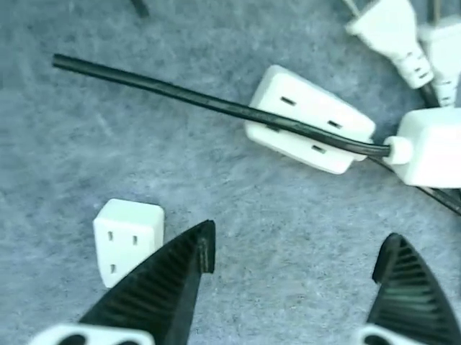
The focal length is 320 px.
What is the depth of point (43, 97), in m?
0.14
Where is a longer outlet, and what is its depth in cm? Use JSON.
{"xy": [310, 118], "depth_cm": 13.3}
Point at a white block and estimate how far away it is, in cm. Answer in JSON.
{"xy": [433, 147], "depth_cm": 13.0}
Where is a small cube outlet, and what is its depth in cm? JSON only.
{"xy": [128, 233], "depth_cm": 16.2}
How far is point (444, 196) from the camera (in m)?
0.17
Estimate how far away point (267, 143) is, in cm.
13.6
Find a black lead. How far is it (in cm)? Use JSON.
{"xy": [158, 88], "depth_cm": 12.8}
